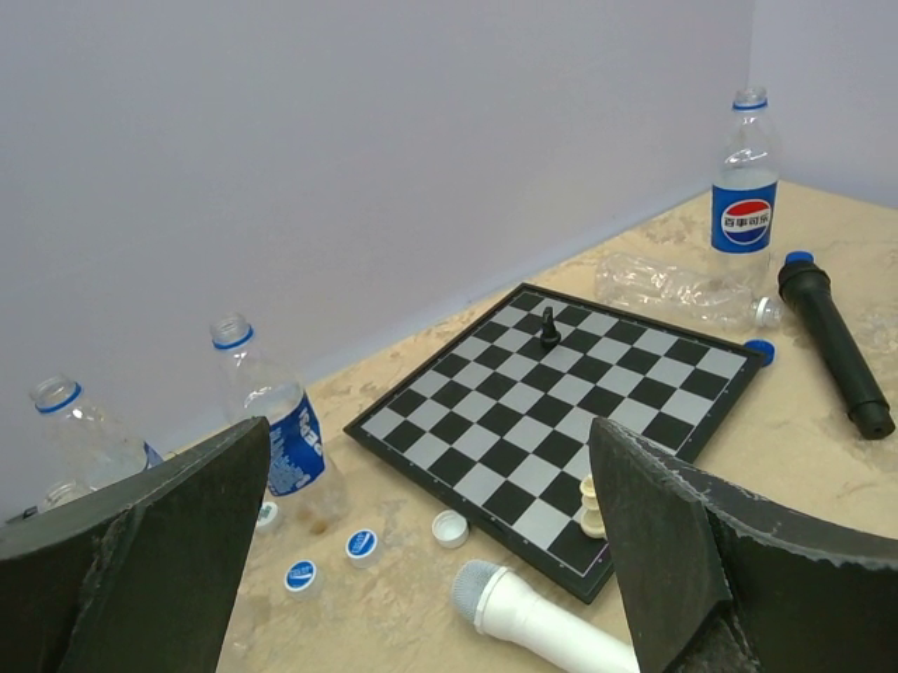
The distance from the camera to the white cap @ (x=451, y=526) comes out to 47.8cm.
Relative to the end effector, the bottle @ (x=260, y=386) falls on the left.
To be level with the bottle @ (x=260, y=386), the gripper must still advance 18.1cm.
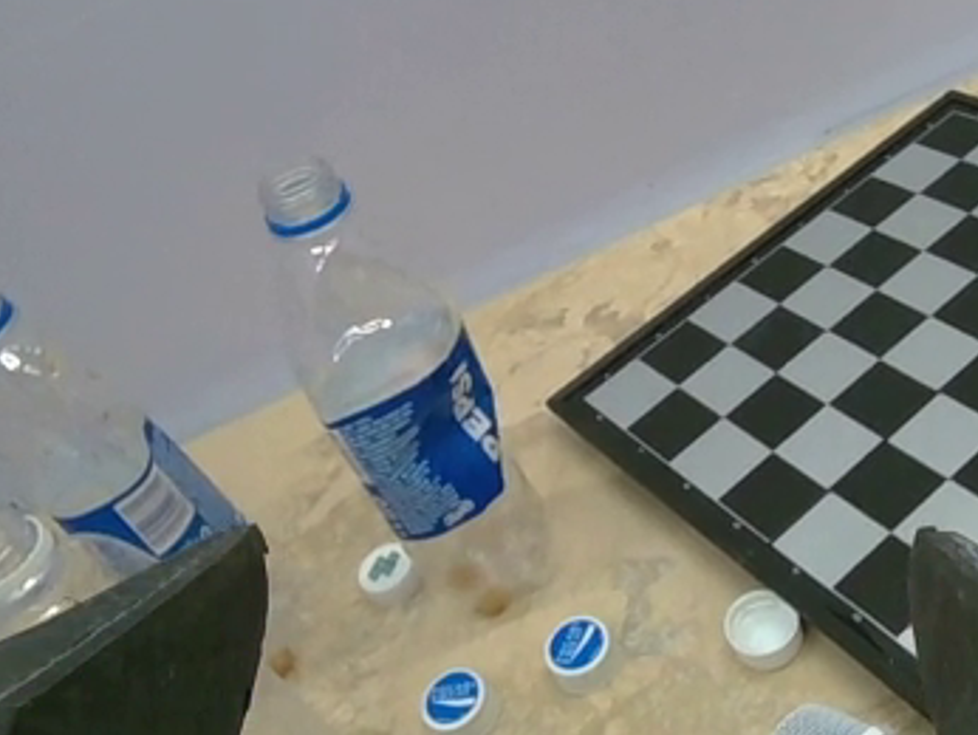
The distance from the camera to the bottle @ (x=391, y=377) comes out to 42.2cm.
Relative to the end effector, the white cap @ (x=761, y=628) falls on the right.
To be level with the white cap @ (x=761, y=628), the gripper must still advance 14.1cm.
